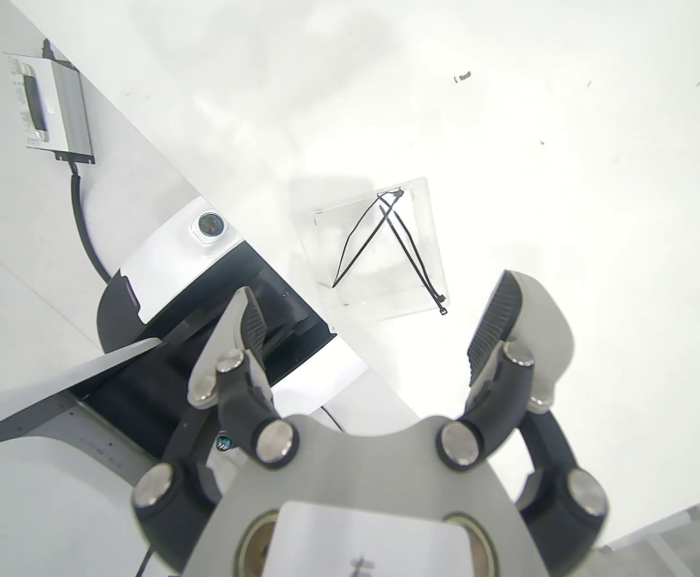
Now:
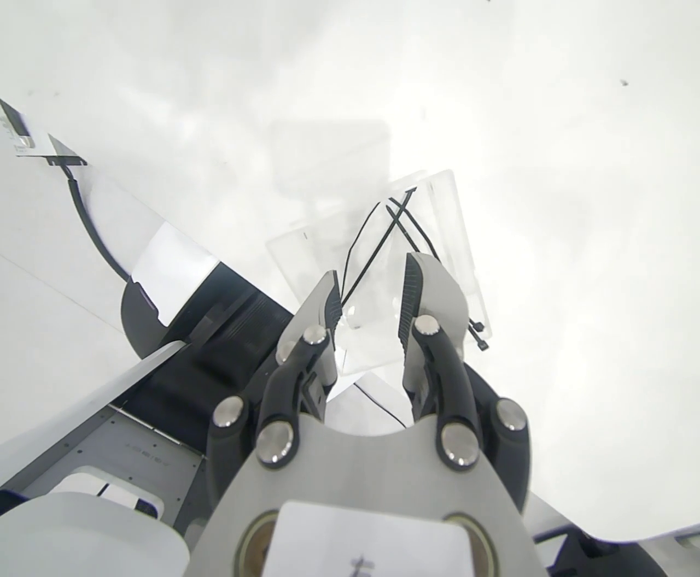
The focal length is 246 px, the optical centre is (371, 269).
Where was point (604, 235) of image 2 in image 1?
[537, 244]
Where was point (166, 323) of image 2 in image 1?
[145, 321]
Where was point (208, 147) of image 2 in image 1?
[251, 146]
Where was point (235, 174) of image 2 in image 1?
[268, 168]
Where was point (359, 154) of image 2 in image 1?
[363, 165]
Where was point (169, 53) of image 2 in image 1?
[237, 79]
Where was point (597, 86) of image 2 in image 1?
[526, 139]
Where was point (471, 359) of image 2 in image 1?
[438, 344]
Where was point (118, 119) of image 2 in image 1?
[186, 117]
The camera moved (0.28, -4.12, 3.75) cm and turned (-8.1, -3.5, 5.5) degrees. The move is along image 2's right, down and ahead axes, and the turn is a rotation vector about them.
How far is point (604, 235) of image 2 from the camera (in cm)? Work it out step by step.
Same point in image 1: (537, 244)
Lens distortion: small
With the camera's turn undone = (537, 244) rotated by (8.1, 3.5, -5.5) degrees = (560, 188)
Shift in y = 188 - 235 = -47 px
Pixels from centre = 188 - 269 = -81 px
Depth = (focal length · move down - pixels from centre · move ahead) / shift = (246 · (-4.12) - (-81) · 3.75) / (-47) = (-1013.52 - (-303.75)) / (-47) = -709.77 / (-47) = 15.1 cm
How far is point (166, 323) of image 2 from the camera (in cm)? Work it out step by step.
Same point in image 1: (145, 321)
Lens distortion: small
With the camera's turn undone = (145, 321) rotated by (8.1, 3.5, -5.5) degrees = (180, 303)
Shift in y = 303 - 323 = -20 px
Pixels from centre = 303 - 269 = 34 px
Depth = (focal length · move down - pixels from centre · move ahead) / shift = (246 · (-4.12) - 34 · 3.75) / (-20) = (-1013.52 - 127.5) / (-20) = -1141.02 / (-20) = 57.1 cm
